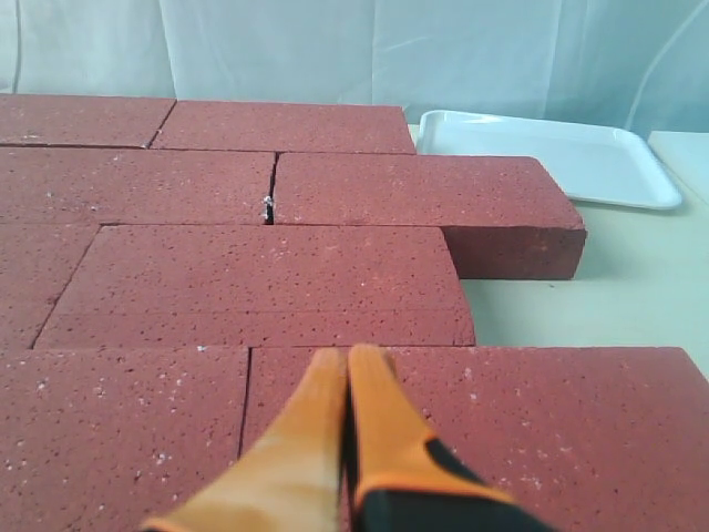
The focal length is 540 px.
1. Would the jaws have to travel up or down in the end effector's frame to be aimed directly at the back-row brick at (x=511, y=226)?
down
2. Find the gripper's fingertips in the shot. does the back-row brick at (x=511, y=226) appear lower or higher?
higher
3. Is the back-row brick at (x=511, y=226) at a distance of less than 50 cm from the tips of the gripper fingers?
yep
